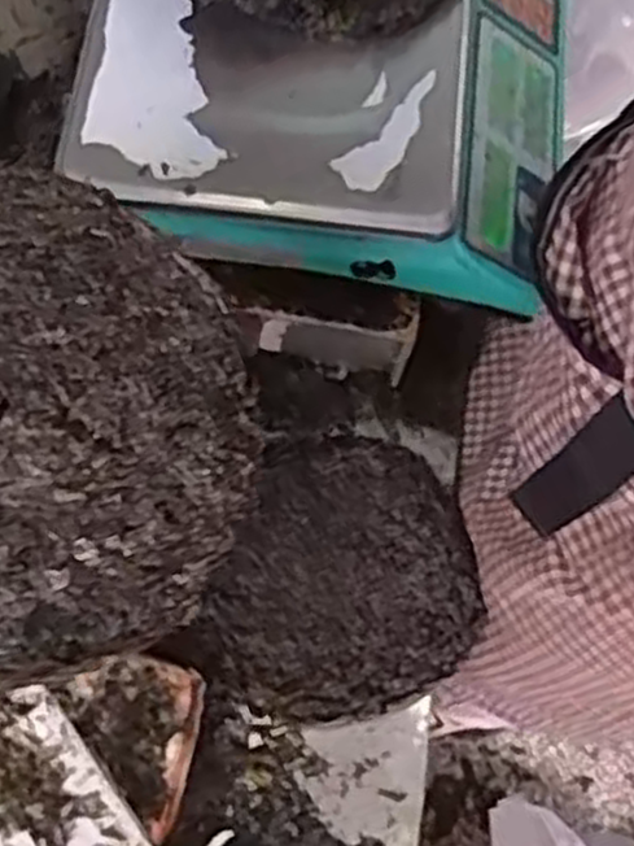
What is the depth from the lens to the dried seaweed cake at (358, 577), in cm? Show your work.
Edge pixels: (339, 433), (339, 721)
True size parallel to the image plane ≈ 19.6 cm
Size in pixels = 721 − 433 = 288 px
Focal length ≈ 1010 px
Distance = focal length × true size ÷ size in pixels = 1010 × 19.6 ÷ 288 = 68.7 cm
